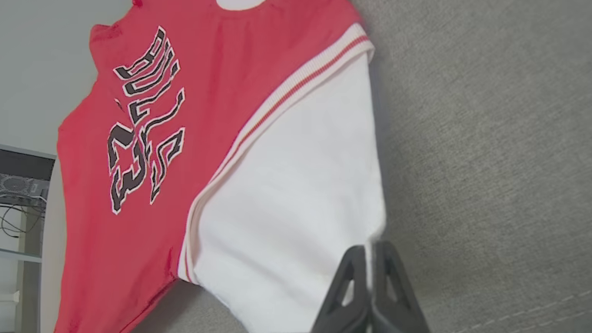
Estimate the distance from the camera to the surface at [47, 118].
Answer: 94.5 cm
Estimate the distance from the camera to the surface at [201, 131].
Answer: 24.9 cm
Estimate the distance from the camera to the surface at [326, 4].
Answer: 17.8 cm
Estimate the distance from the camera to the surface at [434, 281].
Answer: 12.7 cm
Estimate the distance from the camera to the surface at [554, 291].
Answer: 9.8 cm
